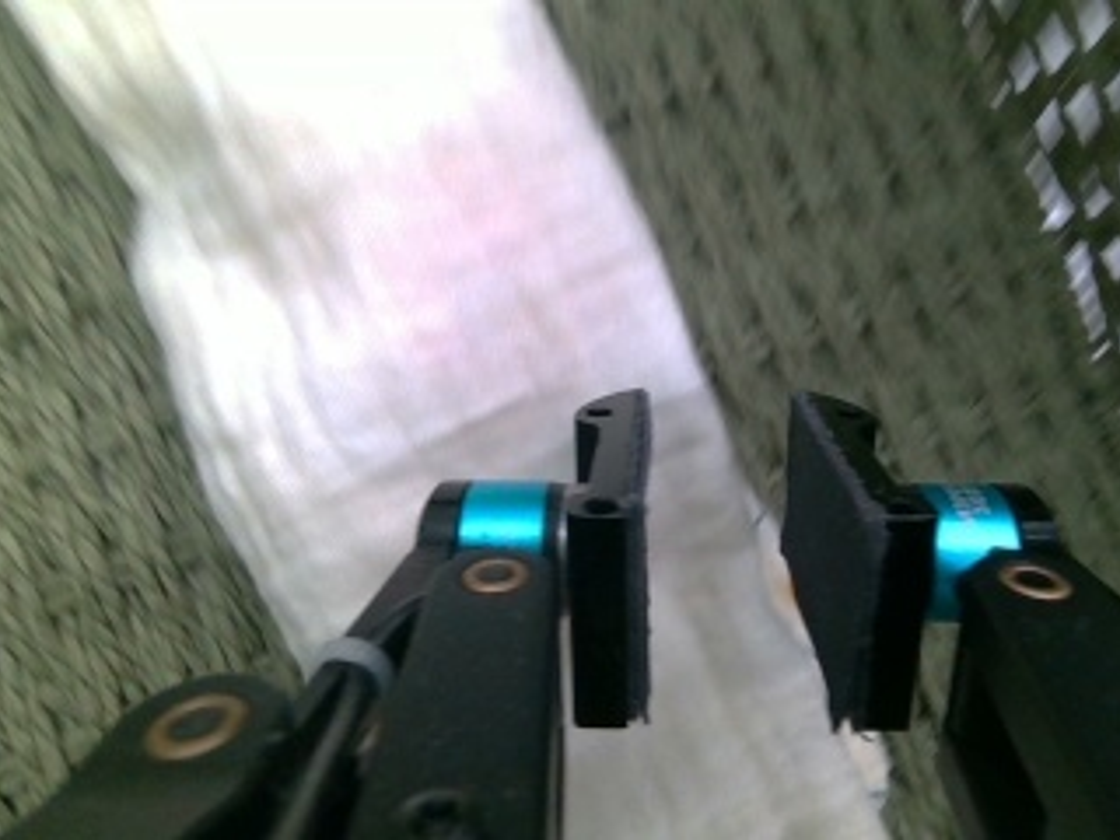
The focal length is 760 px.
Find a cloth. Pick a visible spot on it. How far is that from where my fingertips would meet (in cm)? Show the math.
Where the fingertips would meet: at (708, 470), depth ≈ 11.4 cm
Cloth: at (404, 285), depth ≈ 12.8 cm
Ahead = object depth − fingertip depth = 12.8 − 11.4 = 1.4 cm
Right of the fingertips ≈ -5.0 cm
Down from the fingertips ≈ -3.0 cm
Straight-line distance = √(ahead² + right² + down²) = √(1.4² + (-5.0)² + (-3.0)²) = 6.0 cm
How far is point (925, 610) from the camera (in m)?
0.077
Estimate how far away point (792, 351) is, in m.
0.137
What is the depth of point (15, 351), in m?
0.122
